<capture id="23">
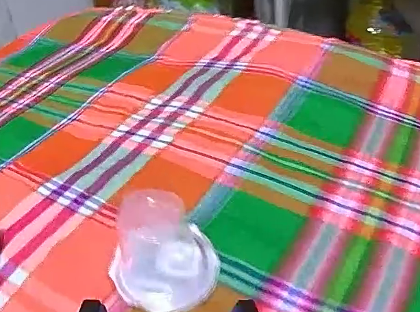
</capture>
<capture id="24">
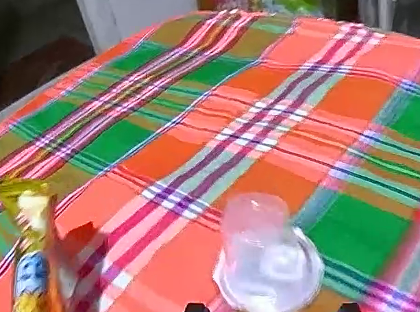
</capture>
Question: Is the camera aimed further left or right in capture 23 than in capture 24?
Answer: right

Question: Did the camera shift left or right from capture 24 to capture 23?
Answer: right

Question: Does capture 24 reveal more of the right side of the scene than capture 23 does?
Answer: no

